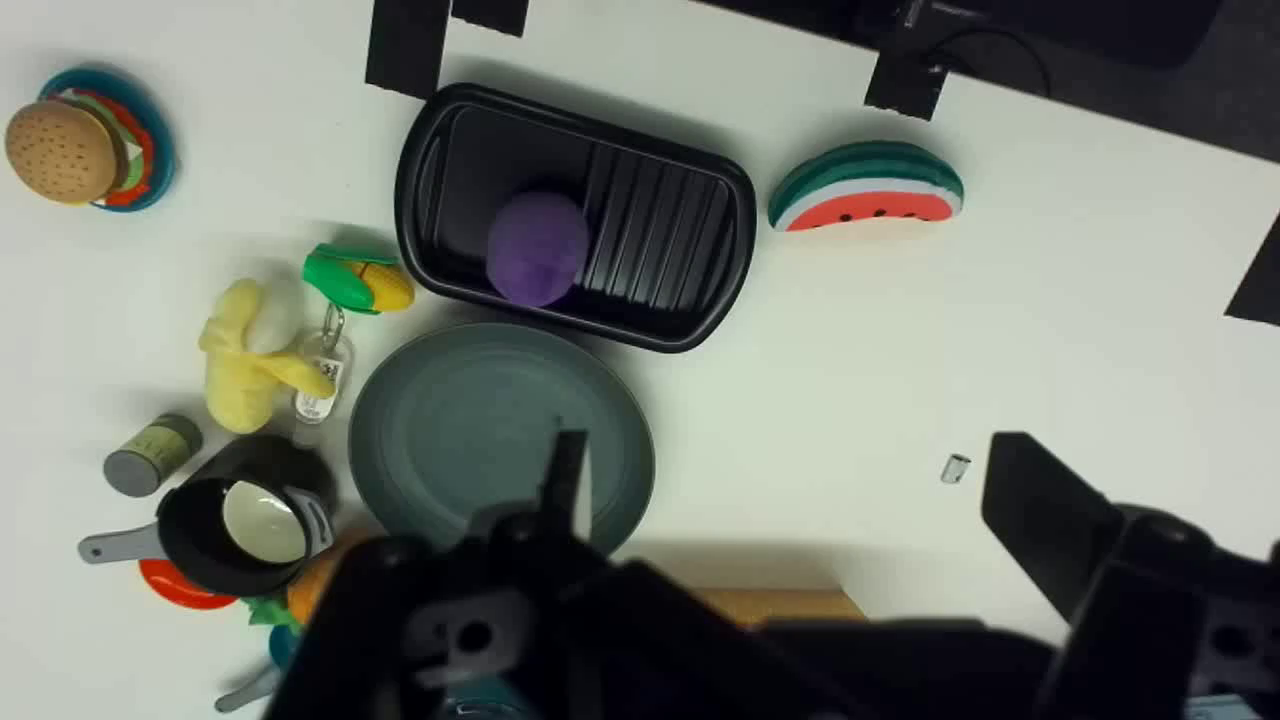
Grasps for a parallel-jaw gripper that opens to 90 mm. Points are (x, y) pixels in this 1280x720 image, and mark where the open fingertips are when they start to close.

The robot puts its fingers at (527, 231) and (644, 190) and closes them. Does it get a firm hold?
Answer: No

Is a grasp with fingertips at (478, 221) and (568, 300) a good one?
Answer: Yes

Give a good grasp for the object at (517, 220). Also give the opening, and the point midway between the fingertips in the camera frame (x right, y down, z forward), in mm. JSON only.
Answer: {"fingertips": [[482, 213], [591, 277]], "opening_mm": 89, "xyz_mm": [-76, -83, 527]}

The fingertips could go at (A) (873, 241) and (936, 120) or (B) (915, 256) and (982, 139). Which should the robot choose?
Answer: A

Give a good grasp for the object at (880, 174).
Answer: [[864, 227], [868, 124]]

